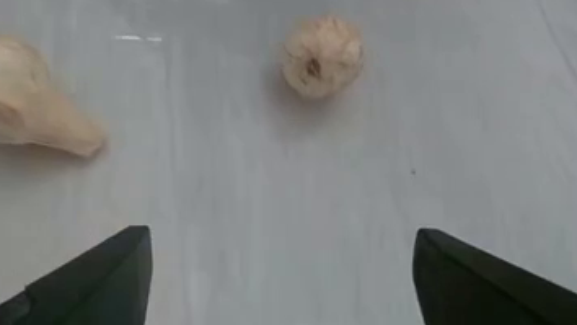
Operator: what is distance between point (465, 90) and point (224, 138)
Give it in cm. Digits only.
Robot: 15.7
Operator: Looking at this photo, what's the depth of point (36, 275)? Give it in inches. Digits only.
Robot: 7.5
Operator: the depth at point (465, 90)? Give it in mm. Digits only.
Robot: 325
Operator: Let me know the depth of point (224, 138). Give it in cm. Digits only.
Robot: 25.0
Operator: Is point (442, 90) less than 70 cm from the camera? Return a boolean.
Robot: True
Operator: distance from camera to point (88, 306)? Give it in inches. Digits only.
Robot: 2.8
